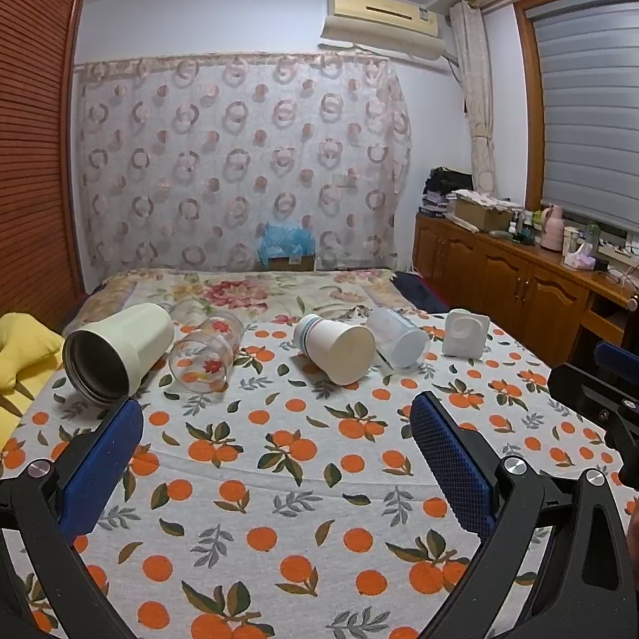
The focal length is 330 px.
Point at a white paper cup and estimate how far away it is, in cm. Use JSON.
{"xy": [339, 349], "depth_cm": 34.7}
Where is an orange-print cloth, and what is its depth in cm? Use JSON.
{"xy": [282, 503], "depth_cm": 22.2}
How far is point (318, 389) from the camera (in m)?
0.362
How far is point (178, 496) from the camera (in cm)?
22.3
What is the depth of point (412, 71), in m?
1.878
